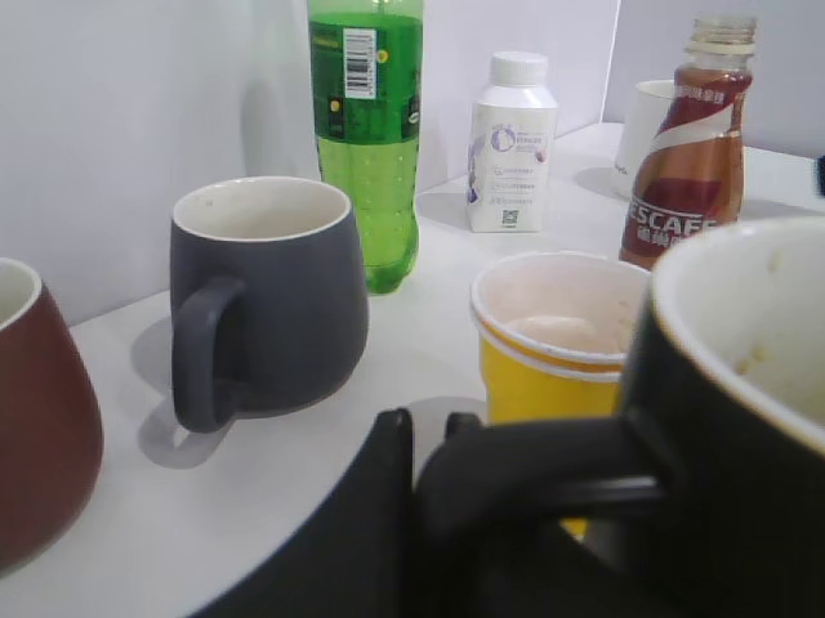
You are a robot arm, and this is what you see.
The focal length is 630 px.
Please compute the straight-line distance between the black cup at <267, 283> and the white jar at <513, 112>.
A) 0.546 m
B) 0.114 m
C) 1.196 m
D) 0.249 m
D
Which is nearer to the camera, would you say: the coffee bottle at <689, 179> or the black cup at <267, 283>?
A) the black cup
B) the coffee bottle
A
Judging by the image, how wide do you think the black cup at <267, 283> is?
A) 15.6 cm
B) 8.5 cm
B
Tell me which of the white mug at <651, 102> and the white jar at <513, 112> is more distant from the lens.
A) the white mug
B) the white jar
A
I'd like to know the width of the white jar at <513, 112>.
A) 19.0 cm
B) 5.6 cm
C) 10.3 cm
B
